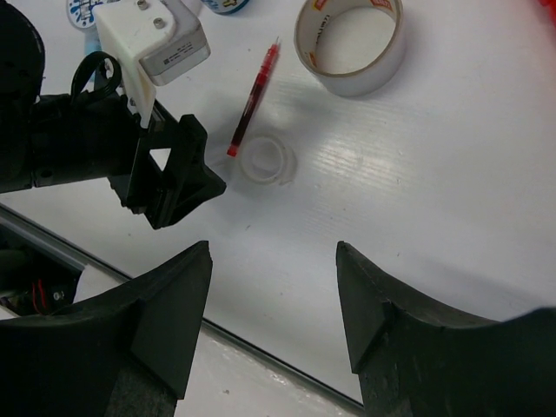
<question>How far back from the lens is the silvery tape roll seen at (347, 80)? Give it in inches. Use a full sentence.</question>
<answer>The silvery tape roll seen at (347, 80) has a depth from the camera of 10.4 in.</answer>
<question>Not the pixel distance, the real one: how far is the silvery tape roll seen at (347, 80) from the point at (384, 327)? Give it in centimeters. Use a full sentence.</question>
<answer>The distance of the silvery tape roll seen at (347, 80) from the point at (384, 327) is about 22.7 cm.</answer>
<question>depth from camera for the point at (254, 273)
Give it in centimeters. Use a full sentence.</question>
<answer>Seen from the camera, the point at (254, 273) lies at a depth of 33.8 cm.</answer>
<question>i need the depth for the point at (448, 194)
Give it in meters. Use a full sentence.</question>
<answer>Seen from the camera, the point at (448, 194) lies at a depth of 0.272 m.</answer>
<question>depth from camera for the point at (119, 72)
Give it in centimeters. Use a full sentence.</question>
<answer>Seen from the camera, the point at (119, 72) lies at a depth of 19.7 cm.</answer>
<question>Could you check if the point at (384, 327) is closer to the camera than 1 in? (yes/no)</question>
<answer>No.</answer>
